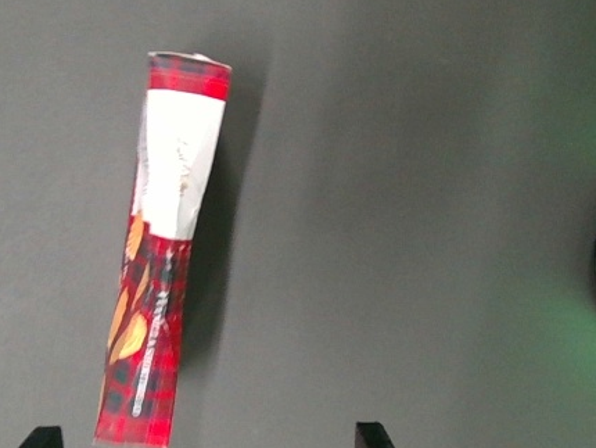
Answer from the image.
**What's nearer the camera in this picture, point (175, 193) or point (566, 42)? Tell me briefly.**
Looks like point (175, 193).

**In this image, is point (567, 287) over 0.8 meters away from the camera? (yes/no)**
No.

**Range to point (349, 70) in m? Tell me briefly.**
Around 0.40 meters.

